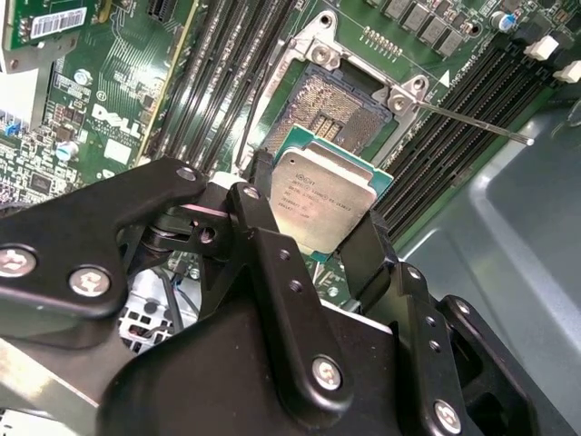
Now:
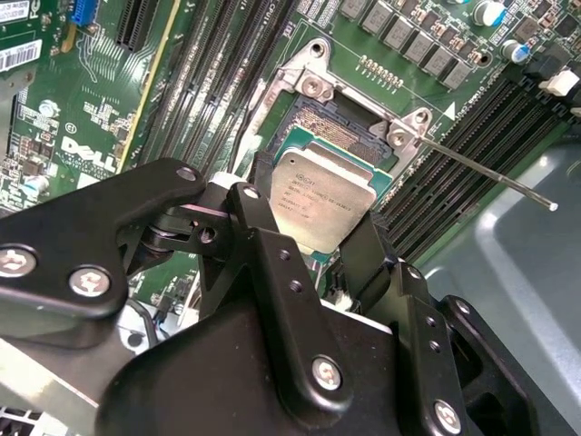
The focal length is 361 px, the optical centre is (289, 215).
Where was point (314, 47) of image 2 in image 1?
[323, 19]
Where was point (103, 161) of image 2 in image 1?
[129, 127]
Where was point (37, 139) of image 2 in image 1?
[70, 106]
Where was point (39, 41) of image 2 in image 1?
[85, 8]
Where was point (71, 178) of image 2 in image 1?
[99, 144]
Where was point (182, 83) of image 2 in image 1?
[203, 52]
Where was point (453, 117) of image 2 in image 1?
[448, 84]
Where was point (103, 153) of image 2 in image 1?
[130, 120]
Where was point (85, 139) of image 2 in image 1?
[114, 106]
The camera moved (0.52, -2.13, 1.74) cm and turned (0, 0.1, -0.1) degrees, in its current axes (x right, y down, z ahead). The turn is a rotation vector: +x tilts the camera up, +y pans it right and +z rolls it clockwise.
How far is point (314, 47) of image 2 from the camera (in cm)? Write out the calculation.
In image 1: (323, 19)
Lens distortion: small
Without the rotation = (323, 19) rotated by (0, -0.1, 0.1) degrees = (323, 19)
Shift in y = 19 - 47 = -28 px
Pixels from centre = 19 - 215 = -196 px
Depth = (focal length * move down - pixels from centre * move ahead) / shift = (361 * (-2.13) - (-196) * 1.74) / (-28) = (-768.93 - (-341.04)) / (-28) = -427.89 / (-28) = 15.3 cm
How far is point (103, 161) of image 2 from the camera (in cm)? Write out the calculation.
In image 1: (129, 127)
Lens distortion: small
Without the rotation = (129, 127) rotated by (0, -0.1, 0.1) degrees = (128, 127)
Shift in y = 127 - 161 = -34 px
Pixels from centre = 127 - 215 = -88 px
Depth = (focal length * move down - pixels from centre * move ahead) / shift = (361 * (-2.13) - (-88) * 1.74) / (-34) = (-768.93 - (-153.12)) / (-34) = -615.81 / (-34) = 18.1 cm
